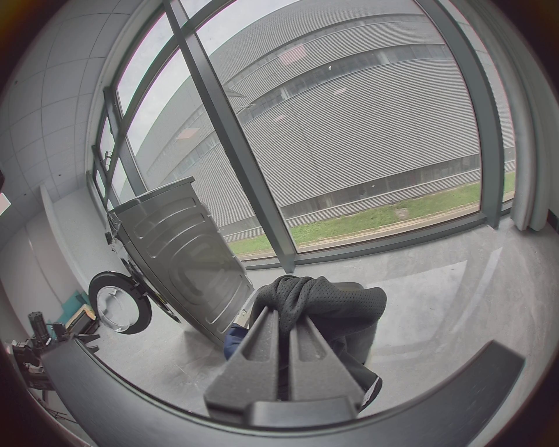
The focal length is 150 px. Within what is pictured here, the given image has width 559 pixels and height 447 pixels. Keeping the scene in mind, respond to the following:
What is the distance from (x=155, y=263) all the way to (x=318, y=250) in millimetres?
988

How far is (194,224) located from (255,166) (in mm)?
536

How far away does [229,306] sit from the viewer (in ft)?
2.25

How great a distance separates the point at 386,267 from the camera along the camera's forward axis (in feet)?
2.46

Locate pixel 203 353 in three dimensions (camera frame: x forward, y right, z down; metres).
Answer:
(0.668, -0.462, 0.785)

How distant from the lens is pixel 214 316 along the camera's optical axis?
1.958ft

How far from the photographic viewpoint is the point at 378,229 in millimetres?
892

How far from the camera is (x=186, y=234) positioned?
0.59m

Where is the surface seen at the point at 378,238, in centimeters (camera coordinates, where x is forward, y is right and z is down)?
(91.8, 66.8, 10.5)

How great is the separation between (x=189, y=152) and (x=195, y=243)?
2.811 feet

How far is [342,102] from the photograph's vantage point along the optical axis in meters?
0.61

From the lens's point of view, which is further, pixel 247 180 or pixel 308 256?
pixel 308 256

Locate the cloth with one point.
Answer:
[316,299]

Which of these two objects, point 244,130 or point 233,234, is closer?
point 244,130

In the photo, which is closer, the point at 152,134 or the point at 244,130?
the point at 244,130

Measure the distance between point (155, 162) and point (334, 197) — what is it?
172.2cm

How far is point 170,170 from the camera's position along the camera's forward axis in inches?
47.19

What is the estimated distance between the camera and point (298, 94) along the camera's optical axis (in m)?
0.65
